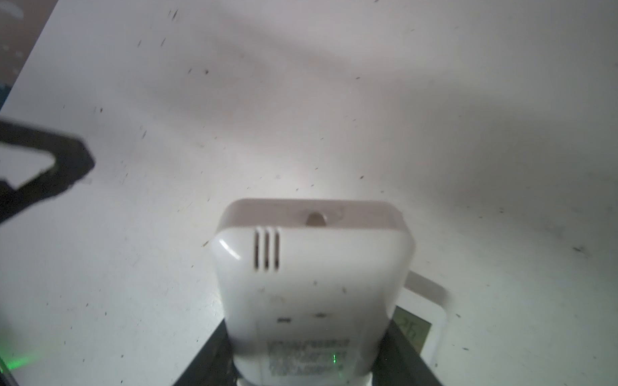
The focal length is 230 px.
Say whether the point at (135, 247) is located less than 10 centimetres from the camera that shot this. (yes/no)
no

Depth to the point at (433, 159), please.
20.6 centimetres

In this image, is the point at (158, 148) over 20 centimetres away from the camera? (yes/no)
yes

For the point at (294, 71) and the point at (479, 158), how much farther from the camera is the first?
4.8 centimetres

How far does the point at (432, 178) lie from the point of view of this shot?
20.4 centimetres

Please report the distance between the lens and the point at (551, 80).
19.1 centimetres

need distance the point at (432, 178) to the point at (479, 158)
4.1 centimetres

